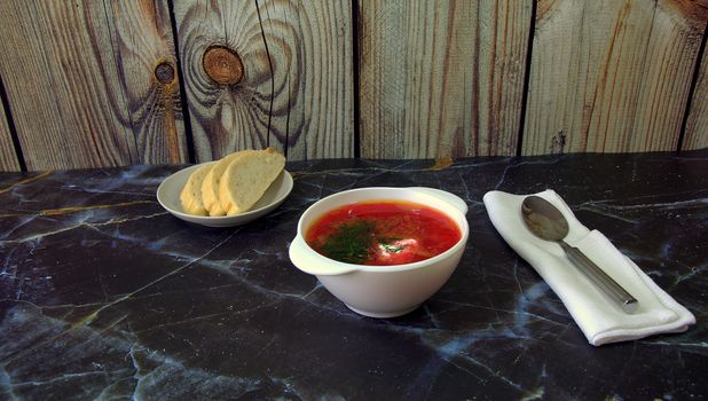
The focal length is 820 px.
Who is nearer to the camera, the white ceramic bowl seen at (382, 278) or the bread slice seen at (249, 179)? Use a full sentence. When the white ceramic bowl seen at (382, 278) and the bread slice seen at (249, 179) are compared by distance to the camera, the closer is the white ceramic bowl.
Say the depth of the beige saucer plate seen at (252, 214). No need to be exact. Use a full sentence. Measured from the camera, the beige saucer plate seen at (252, 214) is 85 centimeters away.
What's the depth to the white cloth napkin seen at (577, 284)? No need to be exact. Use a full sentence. The camera is separated from the white cloth napkin seen at (577, 284) by 72 centimeters.
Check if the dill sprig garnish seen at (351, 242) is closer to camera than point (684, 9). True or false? True.
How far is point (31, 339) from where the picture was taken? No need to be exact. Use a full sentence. Point (31, 339) lies at roughly 70 centimeters from the camera.
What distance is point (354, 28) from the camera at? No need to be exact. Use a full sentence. In this image, the depth of point (354, 28) is roughly 100 centimeters.
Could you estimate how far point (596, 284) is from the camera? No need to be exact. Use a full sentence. Point (596, 284) has a depth from the camera of 72 centimeters.
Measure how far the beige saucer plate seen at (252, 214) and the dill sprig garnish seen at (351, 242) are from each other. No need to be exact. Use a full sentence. The straight-line distance between the beige saucer plate seen at (252, 214) and the dill sprig garnish seen at (351, 242) is 18 centimeters.
